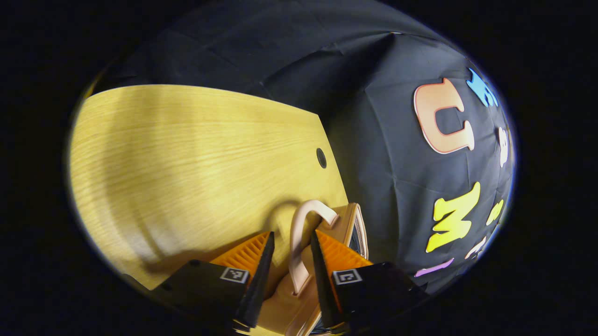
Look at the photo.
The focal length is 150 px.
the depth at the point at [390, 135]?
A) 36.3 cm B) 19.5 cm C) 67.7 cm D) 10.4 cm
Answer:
A)
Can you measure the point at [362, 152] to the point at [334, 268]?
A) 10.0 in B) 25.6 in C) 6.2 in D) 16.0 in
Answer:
D)
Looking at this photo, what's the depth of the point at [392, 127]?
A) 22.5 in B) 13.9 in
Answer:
B)
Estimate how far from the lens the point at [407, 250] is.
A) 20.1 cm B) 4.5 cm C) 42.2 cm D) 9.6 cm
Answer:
C)
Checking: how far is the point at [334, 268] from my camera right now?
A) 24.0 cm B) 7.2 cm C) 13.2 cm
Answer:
B)
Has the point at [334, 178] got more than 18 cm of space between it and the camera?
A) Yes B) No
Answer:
A)
